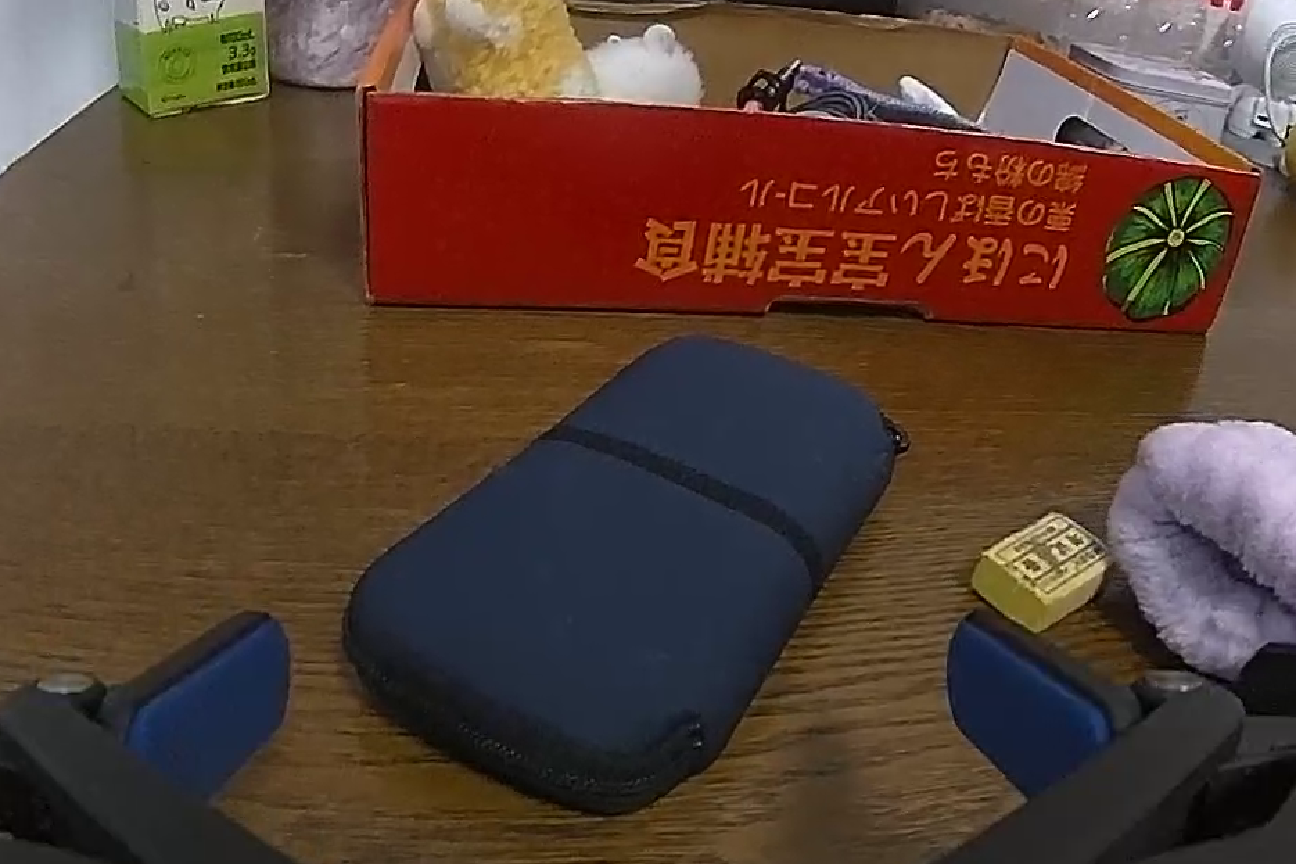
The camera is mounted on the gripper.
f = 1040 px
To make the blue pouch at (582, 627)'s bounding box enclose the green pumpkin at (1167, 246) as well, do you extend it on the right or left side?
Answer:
right
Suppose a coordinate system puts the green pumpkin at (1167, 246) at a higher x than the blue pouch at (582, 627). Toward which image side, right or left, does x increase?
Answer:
right
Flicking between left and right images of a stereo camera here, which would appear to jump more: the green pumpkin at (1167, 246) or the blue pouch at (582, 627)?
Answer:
the blue pouch
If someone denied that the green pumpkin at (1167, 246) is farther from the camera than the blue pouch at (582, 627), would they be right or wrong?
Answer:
wrong
